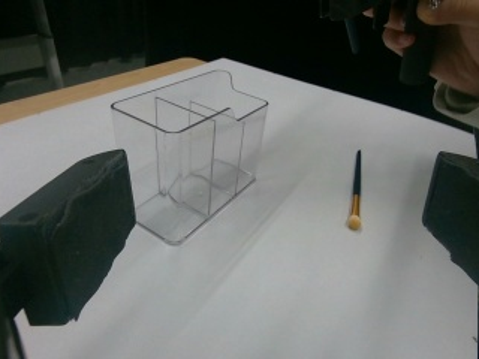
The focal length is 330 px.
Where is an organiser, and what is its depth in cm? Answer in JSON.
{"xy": [187, 150], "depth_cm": 21.8}
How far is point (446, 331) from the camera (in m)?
0.226
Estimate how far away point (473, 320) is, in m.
0.236
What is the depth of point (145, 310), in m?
0.212
